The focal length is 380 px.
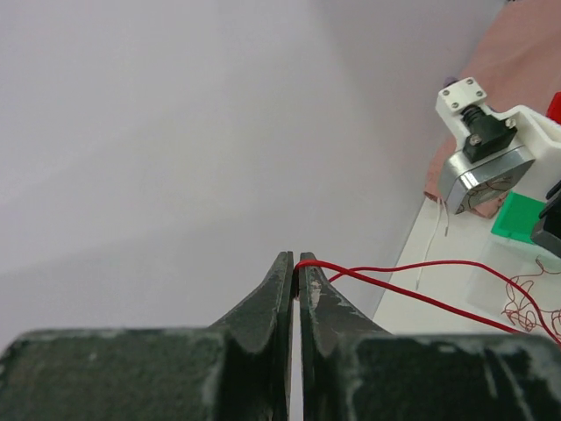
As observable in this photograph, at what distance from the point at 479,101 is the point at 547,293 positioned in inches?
18.11

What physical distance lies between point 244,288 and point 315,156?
12.23 inches

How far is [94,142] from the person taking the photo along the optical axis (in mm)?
683

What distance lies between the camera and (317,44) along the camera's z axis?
78.3 centimetres

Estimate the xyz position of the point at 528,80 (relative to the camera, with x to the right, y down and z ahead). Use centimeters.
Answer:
(46.9, -24.7, 68.7)

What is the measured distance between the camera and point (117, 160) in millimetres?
695

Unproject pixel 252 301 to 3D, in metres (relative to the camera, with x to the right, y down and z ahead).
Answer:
(-0.007, 0.023, 0.097)

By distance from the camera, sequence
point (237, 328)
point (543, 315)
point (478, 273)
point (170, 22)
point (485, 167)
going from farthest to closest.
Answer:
point (170, 22)
point (478, 273)
point (543, 315)
point (485, 167)
point (237, 328)

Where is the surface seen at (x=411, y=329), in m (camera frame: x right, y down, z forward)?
(0.256, 0.232, 0.724)

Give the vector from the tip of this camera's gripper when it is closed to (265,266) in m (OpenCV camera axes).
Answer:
(-0.036, 0.091, 0.604)

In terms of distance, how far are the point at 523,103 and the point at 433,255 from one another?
332mm

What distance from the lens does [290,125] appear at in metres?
0.780

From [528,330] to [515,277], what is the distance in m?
0.083

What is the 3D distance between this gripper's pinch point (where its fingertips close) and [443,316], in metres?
0.618

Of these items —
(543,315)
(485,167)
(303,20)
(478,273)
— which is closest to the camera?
(485,167)

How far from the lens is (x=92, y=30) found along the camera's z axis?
668mm

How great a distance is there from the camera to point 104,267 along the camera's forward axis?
2.302 ft

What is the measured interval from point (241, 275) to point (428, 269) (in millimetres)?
378

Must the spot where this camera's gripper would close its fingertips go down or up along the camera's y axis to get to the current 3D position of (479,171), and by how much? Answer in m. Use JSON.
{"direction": "up", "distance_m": 0.039}

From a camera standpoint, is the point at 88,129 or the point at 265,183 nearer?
the point at 88,129

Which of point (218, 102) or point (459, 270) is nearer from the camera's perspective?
point (459, 270)

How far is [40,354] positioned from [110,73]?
0.749 meters

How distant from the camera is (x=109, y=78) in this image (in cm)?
68.2

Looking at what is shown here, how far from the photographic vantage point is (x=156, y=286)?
0.728 metres

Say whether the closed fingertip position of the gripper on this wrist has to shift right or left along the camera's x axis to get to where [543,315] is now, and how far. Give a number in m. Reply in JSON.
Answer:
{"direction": "right", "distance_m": 0.362}

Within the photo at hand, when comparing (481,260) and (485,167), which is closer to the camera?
(485,167)

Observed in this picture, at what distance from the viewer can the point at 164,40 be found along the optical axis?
2.303ft
